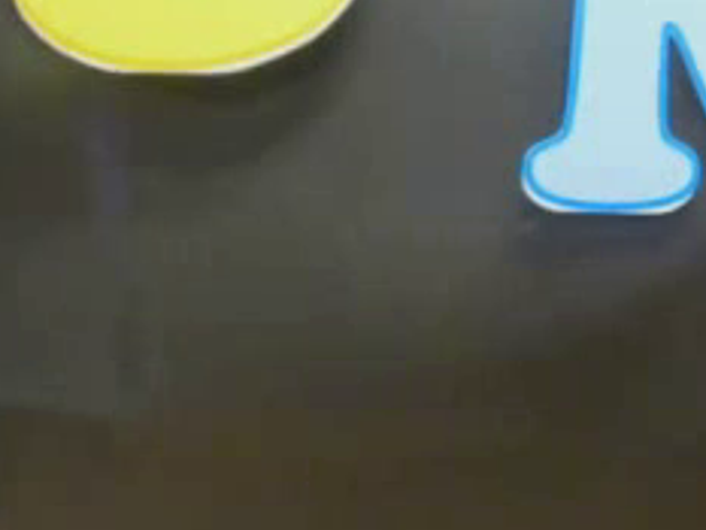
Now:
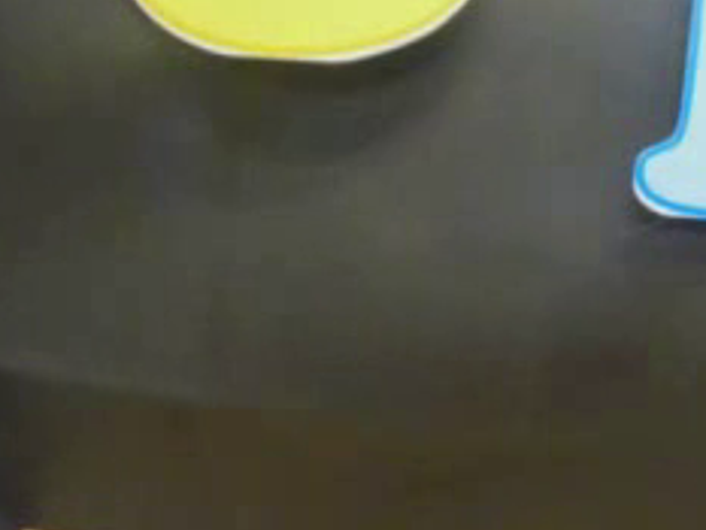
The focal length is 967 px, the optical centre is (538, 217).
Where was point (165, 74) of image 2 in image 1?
[63, 93]
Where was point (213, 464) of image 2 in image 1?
[135, 476]
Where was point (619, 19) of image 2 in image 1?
[506, 15]
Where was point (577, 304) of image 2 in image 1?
[476, 304]
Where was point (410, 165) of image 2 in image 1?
[303, 172]
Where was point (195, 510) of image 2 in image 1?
[122, 521]
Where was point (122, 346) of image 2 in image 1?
[39, 364]
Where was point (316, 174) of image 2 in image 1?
[212, 185]
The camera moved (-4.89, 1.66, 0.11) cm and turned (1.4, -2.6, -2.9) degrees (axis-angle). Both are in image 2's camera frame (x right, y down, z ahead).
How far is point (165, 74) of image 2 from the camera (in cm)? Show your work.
Same point in image 1: (63, 93)
Lens distortion: too large to triangulate
Depth ≈ 73.9 cm
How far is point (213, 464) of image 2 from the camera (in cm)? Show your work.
Same point in image 1: (135, 476)
Lens distortion: too large to triangulate
Depth ≈ 75.4 cm
